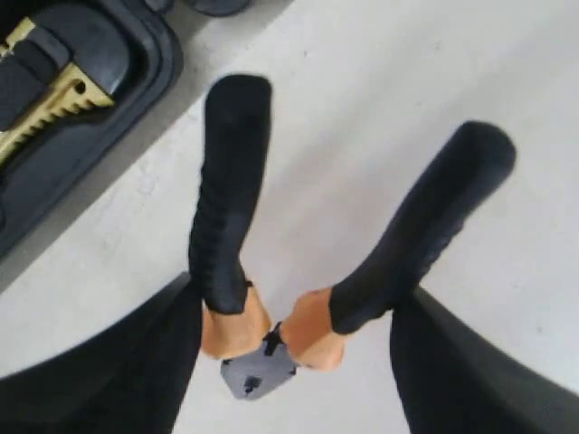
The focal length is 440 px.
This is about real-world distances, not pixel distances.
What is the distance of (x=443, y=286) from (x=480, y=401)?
0.124 m

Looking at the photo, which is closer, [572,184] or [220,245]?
[220,245]

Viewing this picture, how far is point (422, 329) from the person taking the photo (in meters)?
0.092

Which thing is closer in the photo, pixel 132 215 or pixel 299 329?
pixel 299 329

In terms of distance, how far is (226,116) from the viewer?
7.1cm

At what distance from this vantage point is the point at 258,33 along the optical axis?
0.494 ft

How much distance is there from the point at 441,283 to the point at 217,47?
126mm

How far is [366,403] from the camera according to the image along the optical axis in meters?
0.205

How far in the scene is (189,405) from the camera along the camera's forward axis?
0.324ft

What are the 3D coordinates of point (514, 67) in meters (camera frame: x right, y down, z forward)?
(0.078, -0.046, 0.155)

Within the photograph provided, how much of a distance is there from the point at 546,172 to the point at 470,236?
0.118 feet

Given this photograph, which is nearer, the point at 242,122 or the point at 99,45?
the point at 242,122

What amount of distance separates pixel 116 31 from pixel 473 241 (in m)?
0.149

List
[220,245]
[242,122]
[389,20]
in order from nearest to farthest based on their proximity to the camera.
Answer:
[242,122], [220,245], [389,20]

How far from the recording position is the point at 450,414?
0.073m

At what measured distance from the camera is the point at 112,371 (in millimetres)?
69

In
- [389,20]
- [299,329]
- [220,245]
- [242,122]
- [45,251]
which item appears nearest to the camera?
[242,122]

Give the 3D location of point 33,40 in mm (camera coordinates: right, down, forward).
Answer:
(-77, -48, 136)

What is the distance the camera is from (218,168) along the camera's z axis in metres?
0.078

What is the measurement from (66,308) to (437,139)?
162 millimetres

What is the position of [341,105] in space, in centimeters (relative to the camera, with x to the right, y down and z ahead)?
(1.9, -3.4, 15.9)

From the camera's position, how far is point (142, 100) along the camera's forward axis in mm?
133

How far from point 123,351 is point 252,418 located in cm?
15.0
